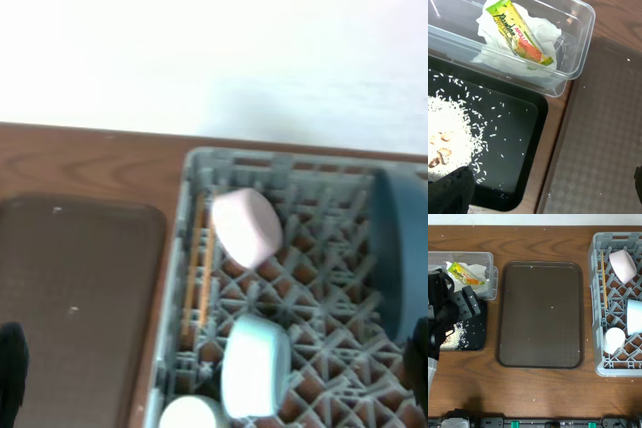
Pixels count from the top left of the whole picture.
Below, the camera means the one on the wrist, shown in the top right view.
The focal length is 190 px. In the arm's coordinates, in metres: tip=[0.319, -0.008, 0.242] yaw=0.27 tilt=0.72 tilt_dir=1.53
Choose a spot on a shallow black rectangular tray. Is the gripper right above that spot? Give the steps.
Shallow black rectangular tray: pixel (522, 124)
Going straight down, the gripper lands at: (513, 157)
Error right in the image: about 0.013 m
Error up in the image: about 0.057 m
Image right, in the arm's axes = (cos(yaw), sin(yaw)) = (cos(0.27), sin(0.27)) = (0.964, 0.267)
Image up, in the arm's axes = (-sin(yaw), cos(yaw)) = (-0.267, 0.964)
Move = error right * image right + error up * image up = 0.013 * (0.964, 0.267) + 0.057 * (-0.267, 0.964) = (-0.003, 0.058) m
New position = tip + move = (0.319, -0.008) + (-0.003, 0.058) = (0.316, 0.050) m
Distance to move = sqrt((-0.003)^2 + 0.058^2) = 0.058 m
Lined up (within 0.02 m)? 0.058 >= 0.02, so no
